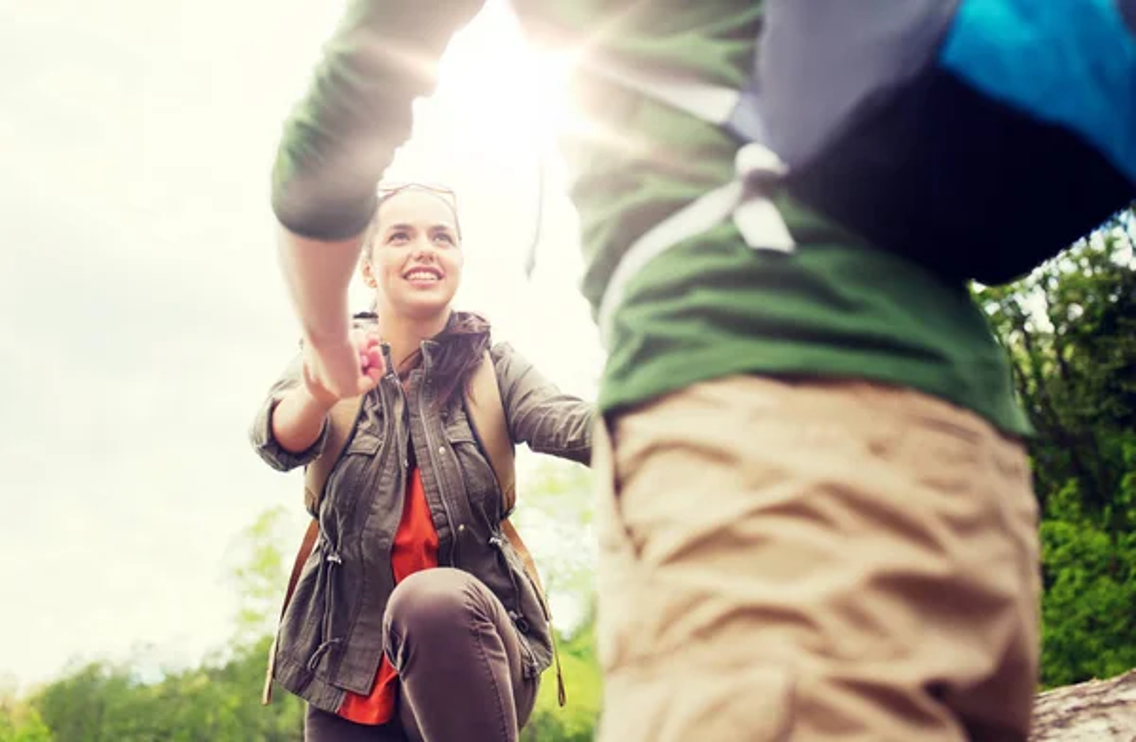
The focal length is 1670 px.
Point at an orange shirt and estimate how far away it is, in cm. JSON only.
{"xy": [402, 566], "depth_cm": 291.5}
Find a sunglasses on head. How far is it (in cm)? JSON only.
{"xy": [419, 188], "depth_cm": 320.4}
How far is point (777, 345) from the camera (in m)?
1.569
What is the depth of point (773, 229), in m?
1.578
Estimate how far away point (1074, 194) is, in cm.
157.6
